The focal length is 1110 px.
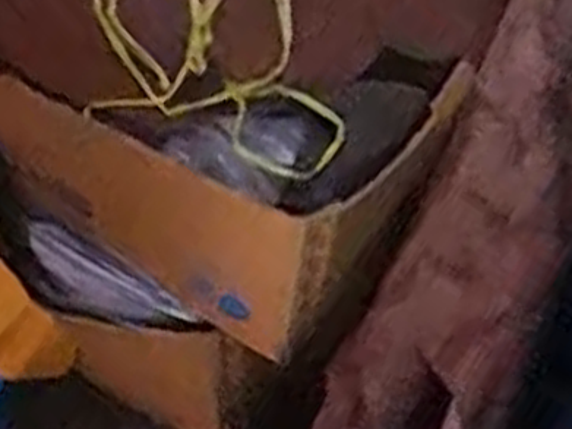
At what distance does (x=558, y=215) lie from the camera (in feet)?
3.891

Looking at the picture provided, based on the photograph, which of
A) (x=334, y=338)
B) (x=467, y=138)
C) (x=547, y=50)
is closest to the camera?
(x=547, y=50)

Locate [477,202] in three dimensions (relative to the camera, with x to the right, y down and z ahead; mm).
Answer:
(210, -13, 1247)

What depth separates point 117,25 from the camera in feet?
4.320

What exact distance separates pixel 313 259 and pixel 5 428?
0.554 meters

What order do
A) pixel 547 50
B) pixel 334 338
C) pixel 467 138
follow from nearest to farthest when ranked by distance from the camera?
1. pixel 547 50
2. pixel 467 138
3. pixel 334 338

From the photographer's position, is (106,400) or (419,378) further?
(106,400)

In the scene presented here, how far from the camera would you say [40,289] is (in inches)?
54.70

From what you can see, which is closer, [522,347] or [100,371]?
[522,347]

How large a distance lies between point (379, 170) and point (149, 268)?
30.2 cm

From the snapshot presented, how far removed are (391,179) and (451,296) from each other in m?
0.156

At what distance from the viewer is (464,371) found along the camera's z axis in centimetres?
128.5

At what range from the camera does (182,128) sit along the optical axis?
1256 mm

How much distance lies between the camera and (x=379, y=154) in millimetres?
1360

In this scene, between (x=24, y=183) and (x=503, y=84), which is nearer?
(x=503, y=84)

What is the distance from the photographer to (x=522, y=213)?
121.4 centimetres

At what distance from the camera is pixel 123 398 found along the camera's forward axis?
1.476m

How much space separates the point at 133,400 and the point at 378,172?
450 mm

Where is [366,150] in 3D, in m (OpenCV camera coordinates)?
(0.098, -0.079, 1.373)

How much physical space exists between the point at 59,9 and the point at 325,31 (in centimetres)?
33.1

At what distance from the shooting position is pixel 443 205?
1275 mm

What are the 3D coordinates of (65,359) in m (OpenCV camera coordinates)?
(-0.269, 0.177, 1.340)

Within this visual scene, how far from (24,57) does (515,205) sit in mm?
593
